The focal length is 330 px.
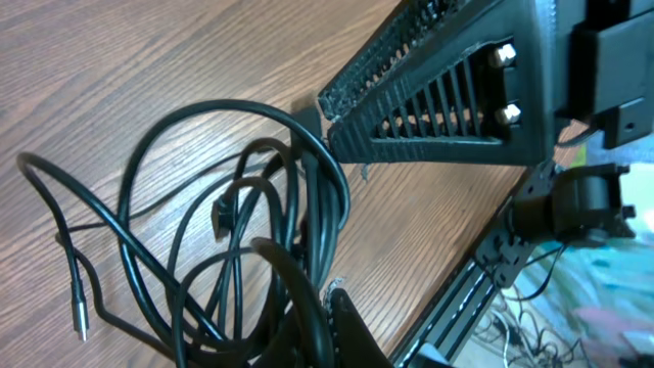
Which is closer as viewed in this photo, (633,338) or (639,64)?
(639,64)

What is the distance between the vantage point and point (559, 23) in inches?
3.92

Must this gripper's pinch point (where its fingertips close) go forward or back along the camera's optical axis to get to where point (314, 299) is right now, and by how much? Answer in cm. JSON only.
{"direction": "back", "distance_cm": 2.1}

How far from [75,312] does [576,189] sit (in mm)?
535

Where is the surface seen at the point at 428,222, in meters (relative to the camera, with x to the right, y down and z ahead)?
(0.141, 0.053, 0.466)

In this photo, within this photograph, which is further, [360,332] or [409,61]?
[409,61]

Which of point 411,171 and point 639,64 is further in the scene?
point 411,171

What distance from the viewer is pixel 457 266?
0.460 metres

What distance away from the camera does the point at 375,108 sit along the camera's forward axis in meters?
0.121

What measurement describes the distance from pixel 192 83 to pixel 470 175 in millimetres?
417

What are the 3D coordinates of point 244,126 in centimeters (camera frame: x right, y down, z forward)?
(-10.5, -7.4, 42.1)

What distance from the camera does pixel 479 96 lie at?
4.80 inches

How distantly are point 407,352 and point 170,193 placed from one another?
0.332 metres

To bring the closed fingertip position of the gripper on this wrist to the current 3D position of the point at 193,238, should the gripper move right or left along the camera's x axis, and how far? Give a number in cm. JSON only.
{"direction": "left", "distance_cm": 14.8}

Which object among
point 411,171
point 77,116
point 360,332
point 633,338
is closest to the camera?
point 360,332

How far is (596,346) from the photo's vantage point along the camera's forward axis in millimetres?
1350

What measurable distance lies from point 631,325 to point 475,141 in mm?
1610

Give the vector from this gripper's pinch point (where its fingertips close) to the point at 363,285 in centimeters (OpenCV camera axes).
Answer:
(4.5, 9.2, 31.6)

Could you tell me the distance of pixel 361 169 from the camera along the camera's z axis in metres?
0.445

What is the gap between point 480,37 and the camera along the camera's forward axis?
0.103m

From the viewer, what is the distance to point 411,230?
0.454 meters

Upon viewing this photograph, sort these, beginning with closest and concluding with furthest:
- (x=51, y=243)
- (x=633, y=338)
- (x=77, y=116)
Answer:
(x=51, y=243) < (x=77, y=116) < (x=633, y=338)

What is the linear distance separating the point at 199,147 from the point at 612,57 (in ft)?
1.249

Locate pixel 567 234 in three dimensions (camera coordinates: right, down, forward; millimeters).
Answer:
(280, 58, 384)

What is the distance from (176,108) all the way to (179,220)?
0.136 meters

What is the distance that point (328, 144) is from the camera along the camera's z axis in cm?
13.1

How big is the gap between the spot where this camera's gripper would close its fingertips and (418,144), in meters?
0.069
